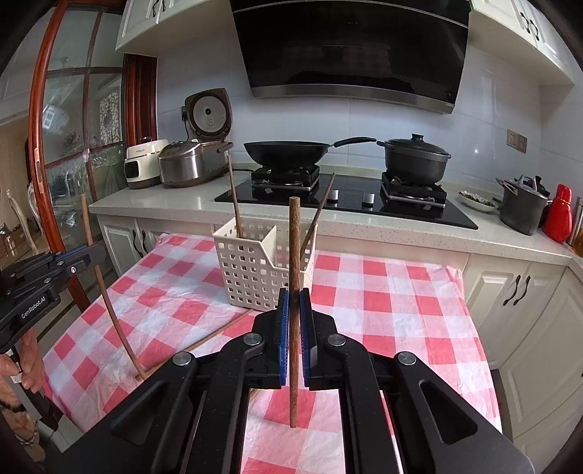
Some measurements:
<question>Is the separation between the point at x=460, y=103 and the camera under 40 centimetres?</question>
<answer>No.</answer>
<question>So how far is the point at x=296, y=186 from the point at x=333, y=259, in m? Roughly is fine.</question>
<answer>0.31 metres.</answer>
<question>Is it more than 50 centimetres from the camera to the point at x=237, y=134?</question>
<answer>Yes.</answer>
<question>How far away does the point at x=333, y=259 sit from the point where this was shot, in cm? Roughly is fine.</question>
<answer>54 centimetres.</answer>
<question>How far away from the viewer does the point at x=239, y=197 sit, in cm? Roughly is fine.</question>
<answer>67 centimetres.</answer>
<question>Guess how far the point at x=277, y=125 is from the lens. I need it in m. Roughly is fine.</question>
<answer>1.00 metres.</answer>
